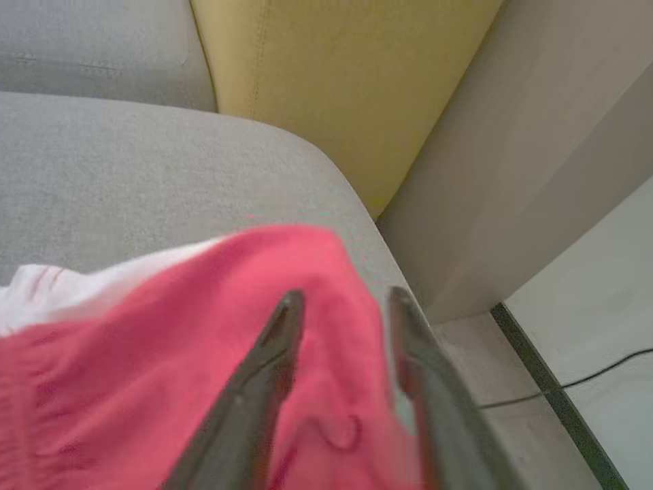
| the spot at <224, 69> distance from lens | 17.4 inches |
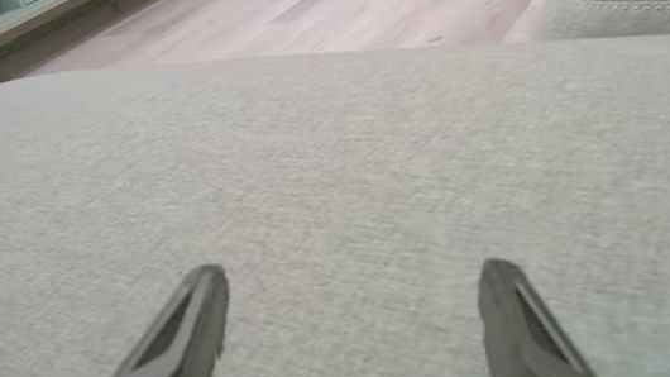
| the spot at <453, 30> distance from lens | 53.0 inches |
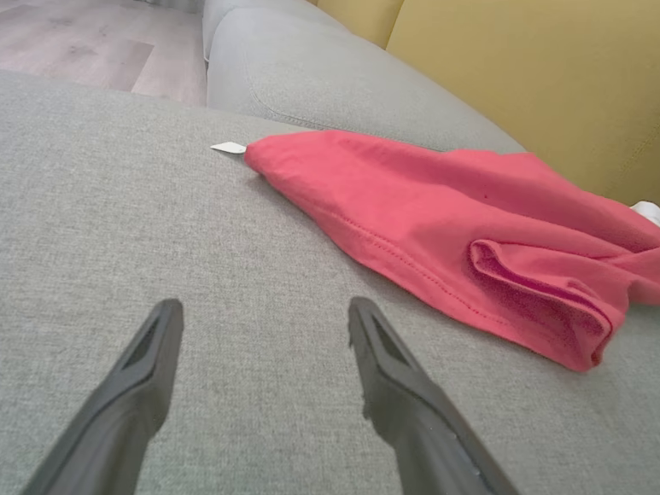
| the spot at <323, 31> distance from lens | 47.5 inches |
